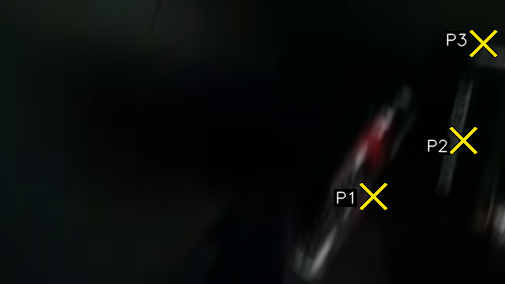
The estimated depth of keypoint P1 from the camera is 10 centimetres.
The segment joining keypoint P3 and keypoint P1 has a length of 4 centimetres.
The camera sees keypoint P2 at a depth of 10 centimetres.
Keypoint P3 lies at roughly 10 centimetres from the camera.
